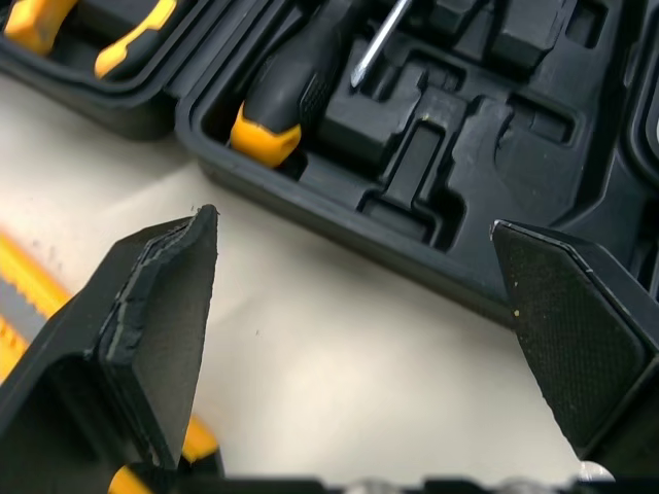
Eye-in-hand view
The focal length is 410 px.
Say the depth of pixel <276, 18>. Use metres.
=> approximately 0.156 metres
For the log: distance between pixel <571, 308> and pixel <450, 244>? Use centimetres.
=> approximately 6.7 centimetres
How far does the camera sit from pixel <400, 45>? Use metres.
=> approximately 0.161 metres
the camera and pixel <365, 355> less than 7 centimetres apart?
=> nope
